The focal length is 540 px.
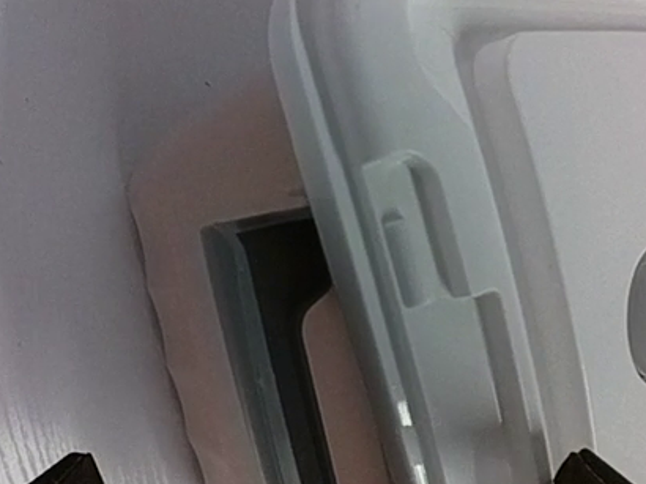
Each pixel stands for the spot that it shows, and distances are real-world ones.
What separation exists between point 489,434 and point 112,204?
17.2 cm

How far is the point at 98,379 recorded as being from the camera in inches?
7.66

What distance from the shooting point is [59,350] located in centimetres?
18.4

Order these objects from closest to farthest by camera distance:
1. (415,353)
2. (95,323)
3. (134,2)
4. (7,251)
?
(415,353) < (7,251) < (95,323) < (134,2)

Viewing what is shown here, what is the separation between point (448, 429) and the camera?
8.1 centimetres

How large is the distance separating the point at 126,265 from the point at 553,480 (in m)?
0.17

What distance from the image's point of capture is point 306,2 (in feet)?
0.28

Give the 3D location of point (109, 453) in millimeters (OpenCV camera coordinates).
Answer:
(-85, 85, 193)

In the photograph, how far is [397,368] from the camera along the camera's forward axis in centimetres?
7.9

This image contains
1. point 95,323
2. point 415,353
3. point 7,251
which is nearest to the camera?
point 415,353

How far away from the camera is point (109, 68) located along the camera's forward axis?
207 mm

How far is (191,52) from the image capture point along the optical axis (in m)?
0.24

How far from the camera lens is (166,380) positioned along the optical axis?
216mm

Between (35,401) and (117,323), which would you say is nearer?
(35,401)

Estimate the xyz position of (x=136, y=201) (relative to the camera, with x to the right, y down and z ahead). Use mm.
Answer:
(-74, -16, 205)

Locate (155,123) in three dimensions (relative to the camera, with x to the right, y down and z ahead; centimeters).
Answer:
(-7.3, -5.1, 22.3)

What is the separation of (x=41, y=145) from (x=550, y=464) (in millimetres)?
195

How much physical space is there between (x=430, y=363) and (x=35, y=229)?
16.2 cm

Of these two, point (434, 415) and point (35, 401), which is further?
point (35, 401)

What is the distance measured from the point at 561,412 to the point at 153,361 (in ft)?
0.54

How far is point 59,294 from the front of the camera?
0.612 feet

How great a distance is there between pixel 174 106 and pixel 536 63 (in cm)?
17.0

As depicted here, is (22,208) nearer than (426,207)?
No
